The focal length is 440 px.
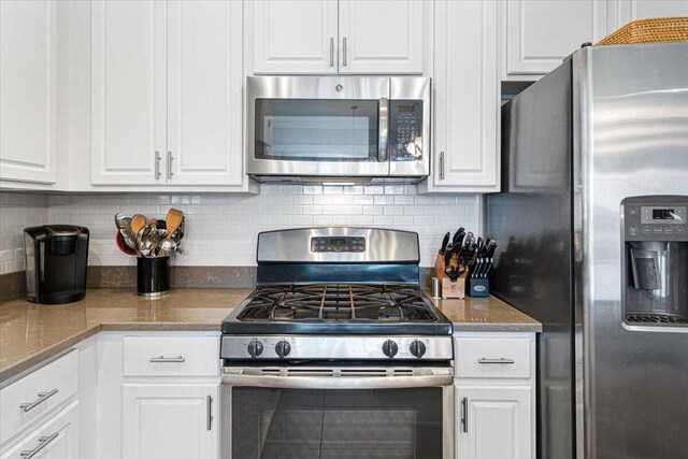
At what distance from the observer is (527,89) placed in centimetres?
172

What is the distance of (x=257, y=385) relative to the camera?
150 centimetres

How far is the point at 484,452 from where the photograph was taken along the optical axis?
1541 mm

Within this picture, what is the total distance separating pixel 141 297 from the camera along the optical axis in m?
1.97

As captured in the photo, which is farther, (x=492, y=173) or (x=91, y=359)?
(x=492, y=173)

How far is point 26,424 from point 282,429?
74 cm

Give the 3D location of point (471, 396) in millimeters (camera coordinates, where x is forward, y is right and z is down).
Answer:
(1547, 450, 588)

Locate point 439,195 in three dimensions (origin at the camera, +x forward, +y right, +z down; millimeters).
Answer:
(2213, 480, -174)

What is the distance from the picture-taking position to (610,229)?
4.33ft

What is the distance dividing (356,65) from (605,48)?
3.07 feet

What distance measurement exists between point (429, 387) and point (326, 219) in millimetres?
991

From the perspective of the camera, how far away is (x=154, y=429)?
5.05 feet

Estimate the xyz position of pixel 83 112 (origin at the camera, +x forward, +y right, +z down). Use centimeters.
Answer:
(187, -111, -50)

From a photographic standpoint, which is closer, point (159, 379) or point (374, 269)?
point (159, 379)

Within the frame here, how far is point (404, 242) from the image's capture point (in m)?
2.15

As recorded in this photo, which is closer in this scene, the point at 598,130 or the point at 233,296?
the point at 598,130

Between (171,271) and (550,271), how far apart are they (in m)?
1.73

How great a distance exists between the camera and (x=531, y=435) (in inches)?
60.7

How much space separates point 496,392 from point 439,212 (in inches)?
36.9

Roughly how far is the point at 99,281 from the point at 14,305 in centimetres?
42

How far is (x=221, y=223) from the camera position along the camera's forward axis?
221cm
